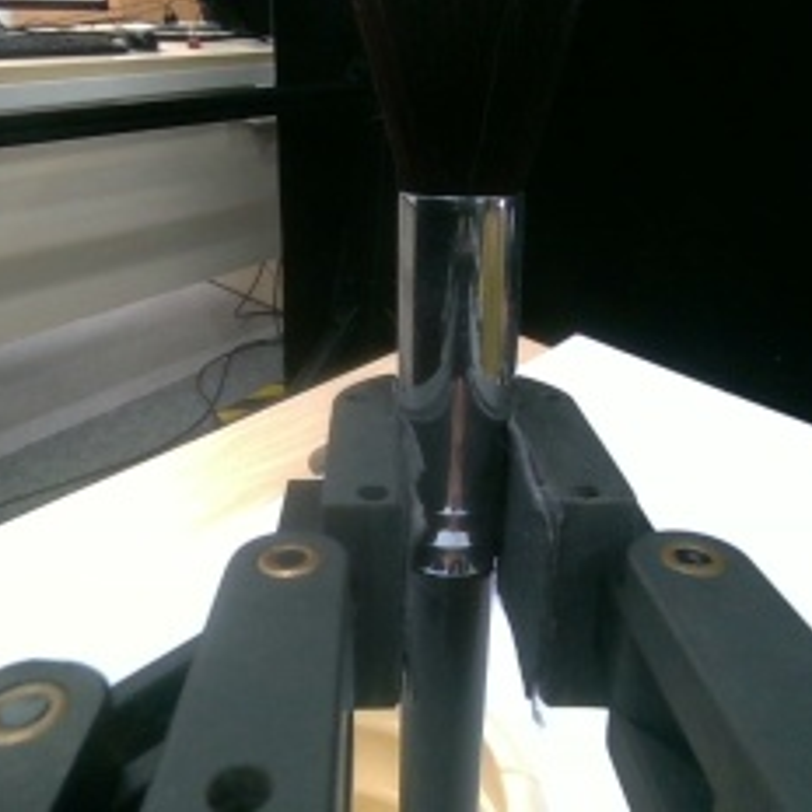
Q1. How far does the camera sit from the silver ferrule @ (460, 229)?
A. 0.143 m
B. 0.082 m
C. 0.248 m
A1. B

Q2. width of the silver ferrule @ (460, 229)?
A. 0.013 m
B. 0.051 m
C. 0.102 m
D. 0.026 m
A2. A

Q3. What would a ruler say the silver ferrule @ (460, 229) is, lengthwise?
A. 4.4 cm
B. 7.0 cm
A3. A

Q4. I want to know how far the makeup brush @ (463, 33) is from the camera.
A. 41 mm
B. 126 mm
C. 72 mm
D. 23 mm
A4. C

